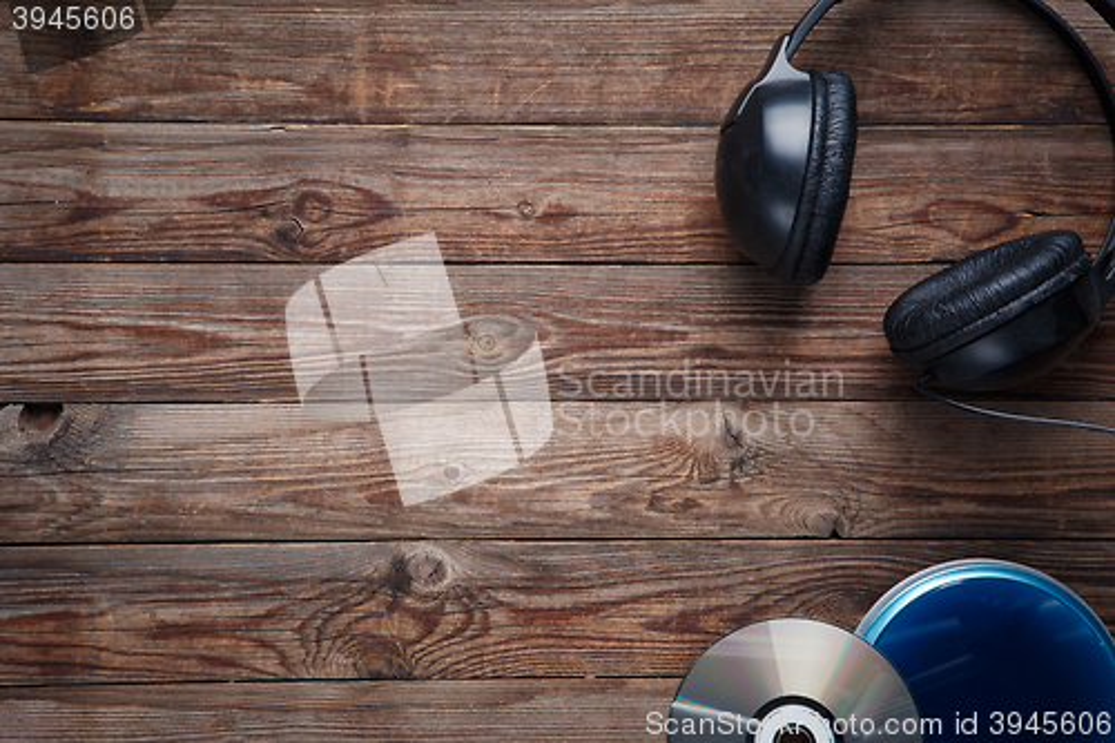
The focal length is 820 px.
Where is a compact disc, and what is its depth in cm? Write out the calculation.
Position in the image: (792, 690)
Endpoints: (681, 688), (908, 695)
Apparent span = sqrt((908 - 681)^2 + (695 - 688)^2) = 227 px
True span: about 10.7 cm
Distance = focal length * true span / apparent span = 820 * 10.7 / 227 = 38.7 cm
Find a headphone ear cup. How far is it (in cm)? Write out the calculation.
Position in the image: (823, 181)
Endpoints: (803, 282), (841, 74)
Apparent span = sqrt((841 - 803)^2 + (282 - 74)^2) = 211 px
True span: about 9.4 cm
Distance = focal length * true span / apparent span = 820 * 9.4 / 211 = 36.5 cm
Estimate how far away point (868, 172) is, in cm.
42.9
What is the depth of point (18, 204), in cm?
42.8
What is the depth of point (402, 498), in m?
0.429
